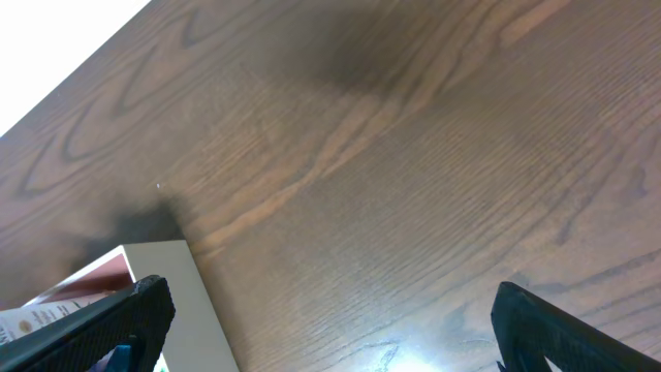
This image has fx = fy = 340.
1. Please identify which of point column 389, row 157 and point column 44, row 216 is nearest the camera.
point column 389, row 157
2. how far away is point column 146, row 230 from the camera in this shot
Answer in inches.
16.5
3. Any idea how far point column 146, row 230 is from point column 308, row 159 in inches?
9.0
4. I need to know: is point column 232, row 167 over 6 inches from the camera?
yes
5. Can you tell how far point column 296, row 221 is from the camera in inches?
14.5
